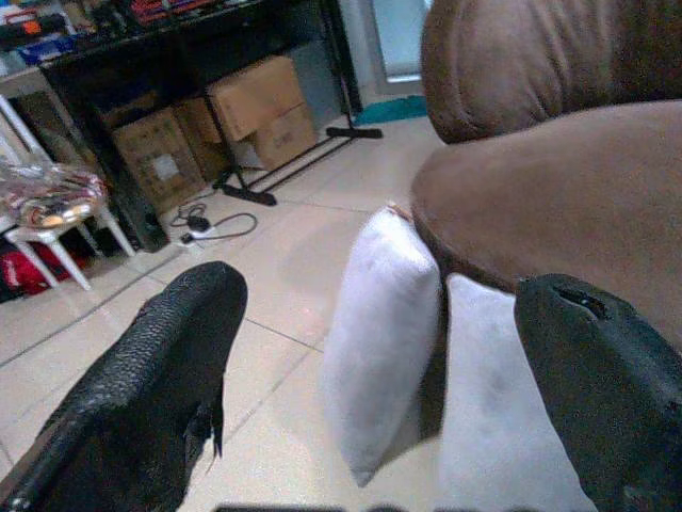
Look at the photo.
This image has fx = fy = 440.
Between the point at 575,56 and the point at 615,280, the one lying at greater depth is the point at 575,56.
For the point at 324,364 versus the point at 168,267, the deeper object is the point at 168,267.
Between the point at 639,248 and the point at 424,448, the more distant from the lens is the point at 424,448.
